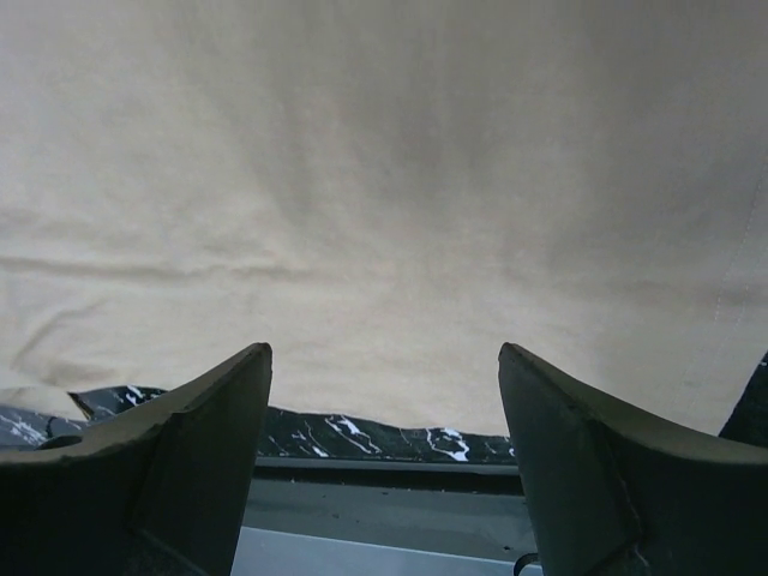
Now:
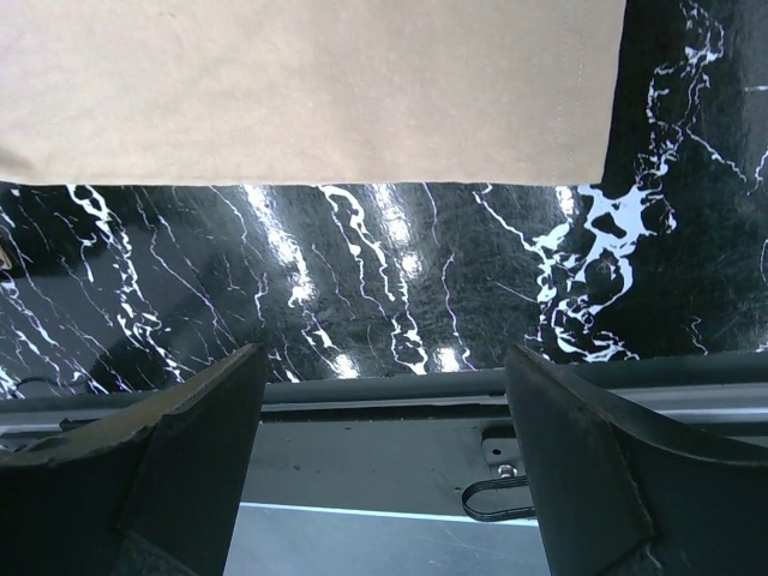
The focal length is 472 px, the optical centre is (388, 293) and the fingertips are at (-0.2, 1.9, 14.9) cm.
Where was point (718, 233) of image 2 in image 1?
out of view
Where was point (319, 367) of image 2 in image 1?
[348, 447]
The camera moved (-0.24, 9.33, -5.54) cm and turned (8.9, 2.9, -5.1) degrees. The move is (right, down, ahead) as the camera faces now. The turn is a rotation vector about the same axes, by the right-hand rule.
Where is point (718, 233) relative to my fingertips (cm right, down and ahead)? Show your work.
Same point in image 1: out of view, so can't triangulate
Depth ~ 22.0 cm
Right of the camera ~ 15.6 cm
Down from the camera ~ -2.8 cm
From the fingertips = (right, down, depth) - fingertips = (15.6, -2.8, 22.0) - (-0.2, 1.9, 14.9) = (15.8, -4.7, 7.1) cm
Would the fingertips close on that exact spot? no
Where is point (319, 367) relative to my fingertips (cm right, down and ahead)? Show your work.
Same point in image 1: (348, 447)
Lens distortion: small
Without the rotation = (348, 447) rotated by (-8.9, -2.9, 5.1) degrees = (302, 529)
Disparity in y = 529 - 367 = 162 px
Pixels from centre = 529 - 293 = 236 px
Depth = (focal length * move down - pixels from centre * move ahead) / disparity = (472 * 9.33 - 236 * (-5.54)) / 162 = (4403.76 - (-1307.44)) / 162 = 5711.2 / 162 = 35.3 cm
Right of the camera = (x - centre x) * depth / focal length = (319 - 388) * 35.3 / 472 = -5.2 cm
Down from the camera = (y - centre y) * depth / focal length = (367 - 293) * 35.3 / 472 = 5.5 cm
From the fingertips = (right, down, depth) - fingertips = (-5.2, 5.5, 35.3) - (-0.2, 1.9, 14.9) = (-5.0, 3.6, 20.4) cm
Would the fingertips close on that exact spot? no
